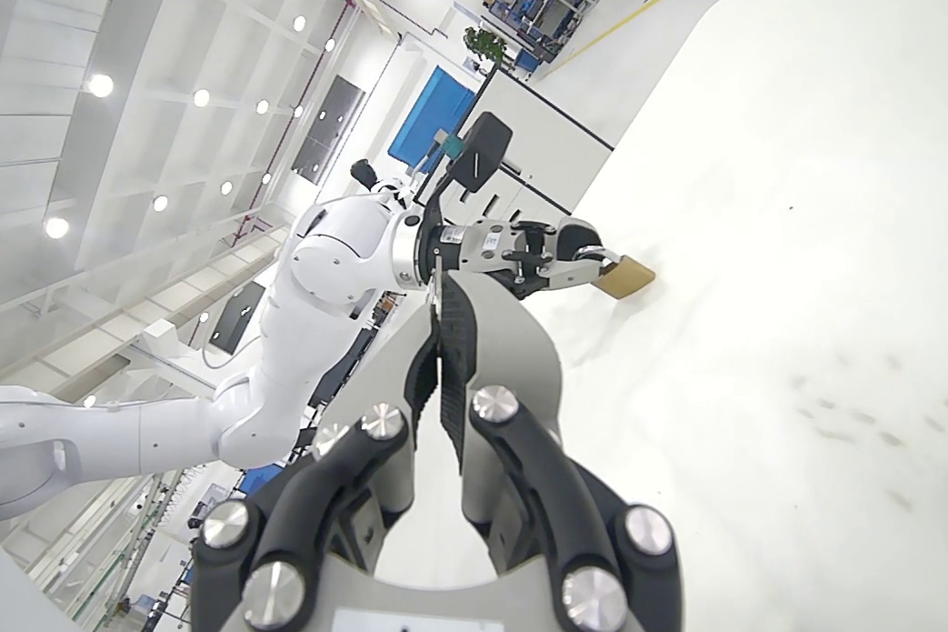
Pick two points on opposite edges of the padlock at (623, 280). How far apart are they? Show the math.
Physical size ~ 3.7 cm
Endpoints: (607, 294), (641, 265)
Apparent size = sqrt((641 - 607)**2 + (294 - 265)**2) = 45 px
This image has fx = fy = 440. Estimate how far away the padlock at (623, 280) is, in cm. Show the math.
Depth = focal length * physical size / apparent size = 440 * 3.7 / 45 = 36.2 cm
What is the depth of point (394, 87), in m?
5.947
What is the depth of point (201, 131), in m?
4.749
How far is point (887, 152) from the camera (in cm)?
20.8
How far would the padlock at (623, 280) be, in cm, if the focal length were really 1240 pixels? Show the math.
Depth = focal length * physical size / apparent size = 1240 * 3.7 / 45 = 102.0 cm
